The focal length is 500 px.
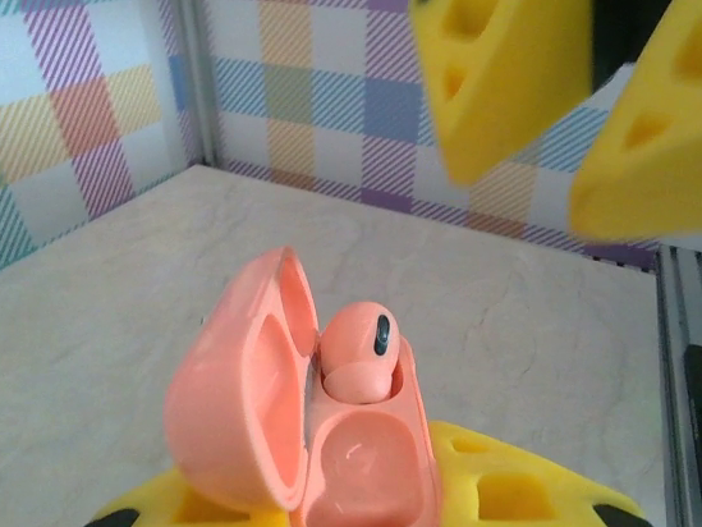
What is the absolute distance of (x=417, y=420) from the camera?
80 mm

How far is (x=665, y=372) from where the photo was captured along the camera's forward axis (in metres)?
0.471

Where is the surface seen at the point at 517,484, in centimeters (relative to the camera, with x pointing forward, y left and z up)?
(6.8, -2.3, -3.0)

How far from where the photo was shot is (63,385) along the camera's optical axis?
1.470ft

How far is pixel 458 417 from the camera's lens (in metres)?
0.423

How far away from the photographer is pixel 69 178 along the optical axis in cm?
67.6

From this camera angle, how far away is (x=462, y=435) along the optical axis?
0.081 metres

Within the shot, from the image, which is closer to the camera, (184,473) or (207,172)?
(184,473)

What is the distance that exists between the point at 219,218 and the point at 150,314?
0.689ft

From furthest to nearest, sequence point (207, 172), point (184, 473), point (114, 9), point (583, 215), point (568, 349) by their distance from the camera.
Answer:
point (207, 172) > point (114, 9) > point (568, 349) > point (583, 215) > point (184, 473)

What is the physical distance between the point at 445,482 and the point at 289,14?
2.545 ft

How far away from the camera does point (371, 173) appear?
0.804 meters

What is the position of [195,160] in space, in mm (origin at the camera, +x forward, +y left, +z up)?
(897, 277, 183)

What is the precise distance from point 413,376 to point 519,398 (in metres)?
0.389

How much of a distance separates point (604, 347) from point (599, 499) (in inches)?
19.36

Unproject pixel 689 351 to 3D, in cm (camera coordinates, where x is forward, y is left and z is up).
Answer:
(48.2, -33.3, -8.6)

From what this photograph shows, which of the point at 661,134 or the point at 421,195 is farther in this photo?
the point at 421,195

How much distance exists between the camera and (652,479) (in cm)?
37.7

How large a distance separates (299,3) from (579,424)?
2.120ft

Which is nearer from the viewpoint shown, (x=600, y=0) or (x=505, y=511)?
(x=505, y=511)

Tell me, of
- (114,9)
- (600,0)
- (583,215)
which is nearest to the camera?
(583,215)

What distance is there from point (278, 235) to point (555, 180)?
0.386 metres

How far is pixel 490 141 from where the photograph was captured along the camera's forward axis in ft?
0.334
